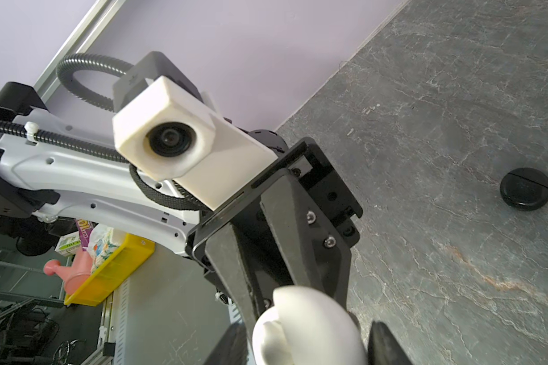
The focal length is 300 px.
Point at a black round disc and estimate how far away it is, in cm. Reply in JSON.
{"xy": [525, 184], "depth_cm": 34.8}
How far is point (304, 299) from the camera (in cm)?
9.5
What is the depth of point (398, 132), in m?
0.511
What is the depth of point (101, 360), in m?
0.712
